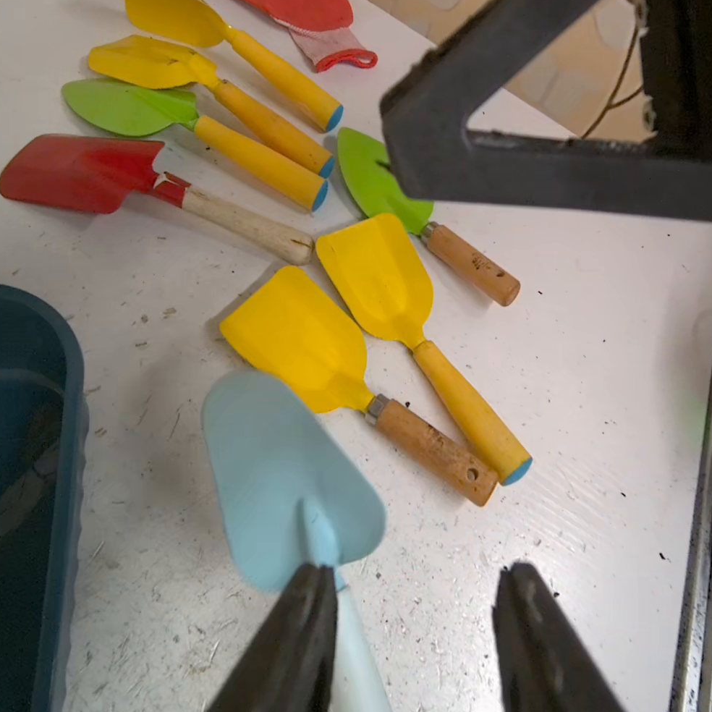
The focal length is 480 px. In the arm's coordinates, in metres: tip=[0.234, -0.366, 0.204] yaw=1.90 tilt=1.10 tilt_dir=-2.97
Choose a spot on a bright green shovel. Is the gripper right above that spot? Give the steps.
Bright green shovel: at (363, 159)
Where the gripper would land: (312, 641)
Offset right in the image ~ 0.003 m
Offset up in the image ~ 0.320 m
Image right, in the arm's axes = (cos(yaw), sin(yaw)) = (cos(1.90), sin(1.90)) = (-0.323, 0.946)
Image up, in the arm's axes = (-sin(yaw), cos(yaw)) = (-0.946, -0.323)
Move = offset right * image right + offset up * image up = 0.003 * (-0.323, 0.946) + 0.320 * (-0.946, -0.323) = (-0.304, -0.101) m
Goal = tip + move = (0.234, -0.366) + (-0.304, -0.101) = (-0.070, -0.467) m
Distance to move = sqrt((-0.304)**2 + (-0.101)**2) = 0.320 m
Lined up (within 0.02 m)? 0.320 >= 0.02, so no
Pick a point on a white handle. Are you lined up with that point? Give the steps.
White handle: at (271, 234)
Where the gripper would land: (312, 641)
Offset right in the image ~ -0.057 m
Offset up in the image ~ 0.222 m
Image right, in the arm's axes = (cos(yaw), sin(yaw)) = (cos(1.90), sin(1.90)) = (-0.323, 0.946)
Image up, in the arm's axes = (-sin(yaw), cos(yaw)) = (-0.946, -0.323)
Move = offset right * image right + offset up * image up = -0.057 * (-0.323, 0.946) + 0.222 * (-0.946, -0.323) = (-0.192, -0.126) m
Goal = tip + move = (0.234, -0.366) + (-0.192, -0.126) = (0.042, -0.492) m
Distance to move = sqrt((-0.192)**2 + (-0.126)**2) = 0.230 m
Lined up (within 0.02 m)? 0.230 >= 0.02, so no
